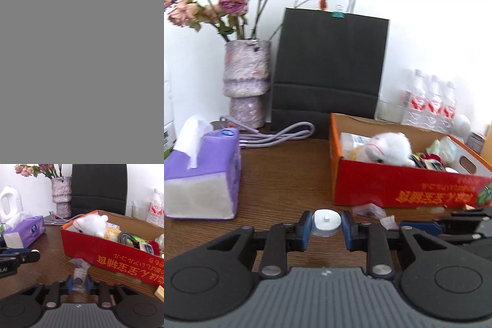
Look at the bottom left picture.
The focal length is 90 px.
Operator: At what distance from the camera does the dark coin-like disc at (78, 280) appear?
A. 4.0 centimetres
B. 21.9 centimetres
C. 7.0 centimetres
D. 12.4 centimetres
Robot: D
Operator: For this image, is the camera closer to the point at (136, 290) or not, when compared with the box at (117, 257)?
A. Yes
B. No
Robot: A
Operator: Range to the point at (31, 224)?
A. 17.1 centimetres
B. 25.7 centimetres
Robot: B
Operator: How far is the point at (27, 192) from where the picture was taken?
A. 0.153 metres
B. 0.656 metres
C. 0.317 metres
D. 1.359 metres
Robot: B
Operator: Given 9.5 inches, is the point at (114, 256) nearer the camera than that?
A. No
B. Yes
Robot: B
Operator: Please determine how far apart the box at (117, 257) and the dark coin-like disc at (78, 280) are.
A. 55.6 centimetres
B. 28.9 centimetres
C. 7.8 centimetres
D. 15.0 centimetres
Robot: C
